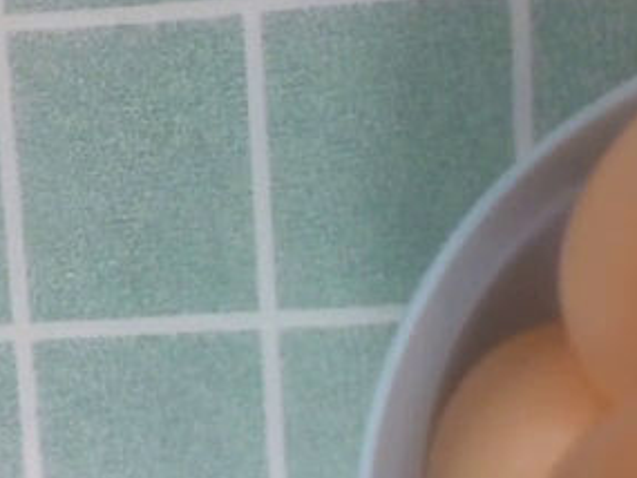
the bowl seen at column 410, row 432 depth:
17.1 centimetres
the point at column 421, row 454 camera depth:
17.5 centimetres
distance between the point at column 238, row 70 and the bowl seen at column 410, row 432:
6.7 centimetres
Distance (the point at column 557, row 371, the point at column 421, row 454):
2.0 centimetres
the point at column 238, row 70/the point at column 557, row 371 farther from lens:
the point at column 238, row 70
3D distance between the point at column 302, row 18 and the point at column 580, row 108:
4.3 centimetres
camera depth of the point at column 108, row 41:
21.0 centimetres
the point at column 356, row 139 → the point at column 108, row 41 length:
4.1 centimetres
